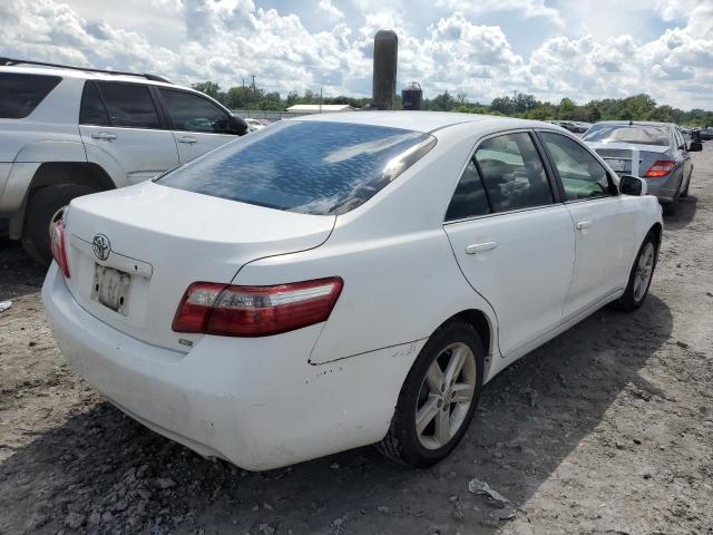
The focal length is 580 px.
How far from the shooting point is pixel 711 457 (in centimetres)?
293

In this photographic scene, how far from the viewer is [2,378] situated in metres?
3.35

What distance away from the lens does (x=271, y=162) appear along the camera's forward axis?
9.24 ft

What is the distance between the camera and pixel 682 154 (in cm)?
991

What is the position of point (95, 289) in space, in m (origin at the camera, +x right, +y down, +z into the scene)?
(-1.06, 0.09, 2.37)

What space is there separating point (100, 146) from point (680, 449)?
522 cm

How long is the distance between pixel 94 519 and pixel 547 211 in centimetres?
265

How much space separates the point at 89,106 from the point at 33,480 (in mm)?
4054

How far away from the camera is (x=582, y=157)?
13.1ft

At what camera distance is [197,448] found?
6.89ft

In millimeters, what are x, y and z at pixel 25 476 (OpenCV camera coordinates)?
(-1433, 903, 2521)

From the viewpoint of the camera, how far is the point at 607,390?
11.8 feet

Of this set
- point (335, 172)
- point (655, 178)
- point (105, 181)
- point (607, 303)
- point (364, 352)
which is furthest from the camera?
point (655, 178)

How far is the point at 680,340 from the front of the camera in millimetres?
4406

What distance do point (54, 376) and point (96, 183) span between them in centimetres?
275

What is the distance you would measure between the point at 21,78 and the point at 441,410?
4753mm

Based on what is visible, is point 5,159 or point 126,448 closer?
point 126,448

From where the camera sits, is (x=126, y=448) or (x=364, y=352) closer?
(x=364, y=352)

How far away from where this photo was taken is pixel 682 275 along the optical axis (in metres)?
6.20

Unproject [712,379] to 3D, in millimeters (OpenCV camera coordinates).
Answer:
(2318, 729, 3797)

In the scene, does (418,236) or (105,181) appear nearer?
(418,236)

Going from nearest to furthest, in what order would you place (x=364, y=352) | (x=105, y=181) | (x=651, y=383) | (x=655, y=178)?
(x=364, y=352), (x=651, y=383), (x=105, y=181), (x=655, y=178)

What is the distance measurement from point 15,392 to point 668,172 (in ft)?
29.9
